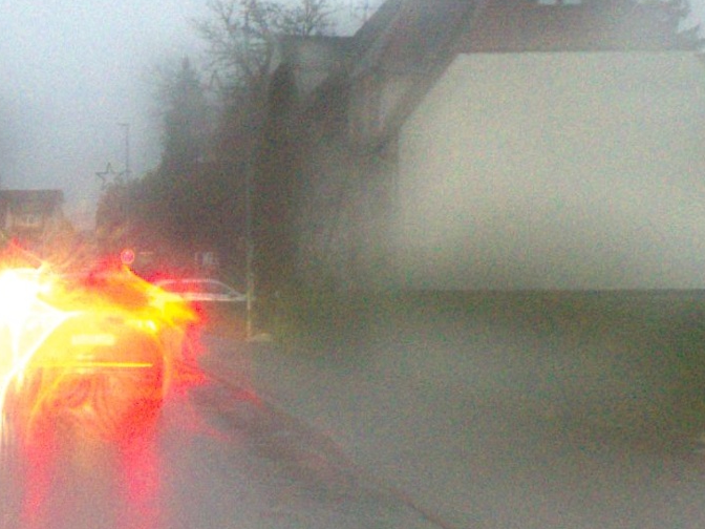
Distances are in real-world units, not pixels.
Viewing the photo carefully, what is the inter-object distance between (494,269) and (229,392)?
23.5 m

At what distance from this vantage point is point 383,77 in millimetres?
44455

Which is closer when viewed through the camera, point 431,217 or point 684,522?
point 684,522

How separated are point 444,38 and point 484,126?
372 centimetres

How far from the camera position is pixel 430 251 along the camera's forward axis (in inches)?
1687

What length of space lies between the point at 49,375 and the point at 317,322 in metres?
13.5

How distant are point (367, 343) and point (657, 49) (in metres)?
17.9

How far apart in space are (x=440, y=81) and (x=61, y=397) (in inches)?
972

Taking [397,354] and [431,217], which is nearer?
[397,354]

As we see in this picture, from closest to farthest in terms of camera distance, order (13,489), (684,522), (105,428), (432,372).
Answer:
1. (684,522)
2. (13,489)
3. (105,428)
4. (432,372)

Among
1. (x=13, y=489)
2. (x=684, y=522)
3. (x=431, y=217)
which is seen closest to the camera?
(x=684, y=522)

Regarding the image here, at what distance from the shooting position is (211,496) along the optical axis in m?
12.4

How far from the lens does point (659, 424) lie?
1551 centimetres

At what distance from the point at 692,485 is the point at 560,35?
105ft

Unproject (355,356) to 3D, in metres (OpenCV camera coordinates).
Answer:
(0.04, 1.51, 29.36)

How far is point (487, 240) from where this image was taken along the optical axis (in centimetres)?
4297

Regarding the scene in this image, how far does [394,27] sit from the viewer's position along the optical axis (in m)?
45.6

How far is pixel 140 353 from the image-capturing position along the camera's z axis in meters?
19.8

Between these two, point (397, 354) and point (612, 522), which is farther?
point (397, 354)

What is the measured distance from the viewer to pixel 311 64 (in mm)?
60151

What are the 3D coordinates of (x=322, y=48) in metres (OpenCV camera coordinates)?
(-1.11, -7.44, 61.66)

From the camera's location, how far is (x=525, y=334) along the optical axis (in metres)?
19.7

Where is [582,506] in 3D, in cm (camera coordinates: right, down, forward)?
(153, 154, 1154)
